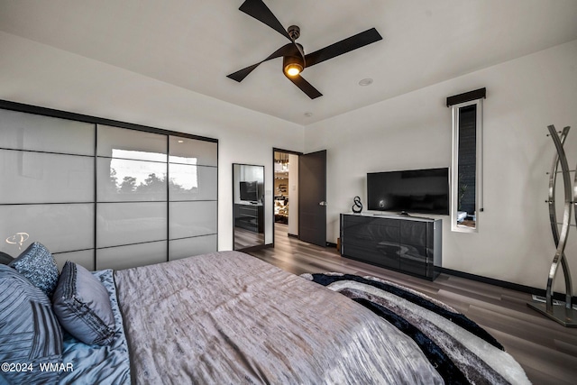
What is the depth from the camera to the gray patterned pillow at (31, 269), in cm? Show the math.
Opposite edges: (10, 261), (52, 294)
True size parallel to the image plane: about 29.2 cm
Apparent size = sqrt((52 - 10)^2 + (294 - 261)^2) = 53 px
Focal length: about 210 px
Distance = focal length * true size / apparent size = 210 * 29.2 / 53 = 115.7 cm
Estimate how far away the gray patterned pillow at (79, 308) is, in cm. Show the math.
Opposite edges: (82, 266), (82, 342)
True size parallel to the image plane: about 35.2 cm
Apparent size = 342 - 266 = 76 px
Distance = focal length * true size / apparent size = 210 * 35.2 / 76 = 97.3 cm
